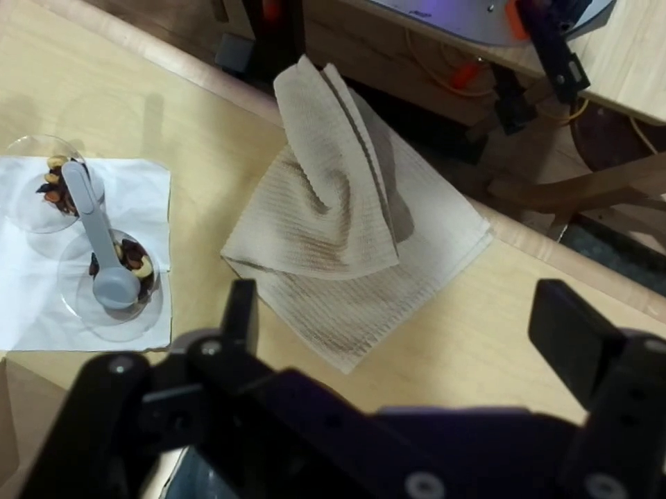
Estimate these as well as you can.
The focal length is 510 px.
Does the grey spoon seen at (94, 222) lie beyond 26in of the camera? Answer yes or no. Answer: No
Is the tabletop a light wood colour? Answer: Yes, the tabletop is a light wood colour.
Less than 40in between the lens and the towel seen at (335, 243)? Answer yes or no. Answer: Yes
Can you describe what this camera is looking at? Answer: The view looks down on a light wooden table with a partly folded beige cloth near its edge. On the left, two clear cups with a nutty-looking mix and a grey scoop or spoon rest on a white sheet. Dark gripper parts fill the bottom of the view, and another table with some equipment is at the top right.
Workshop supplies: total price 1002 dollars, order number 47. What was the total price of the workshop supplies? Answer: The total price was 1002 dollars.
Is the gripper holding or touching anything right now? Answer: Nothing that can be seen.
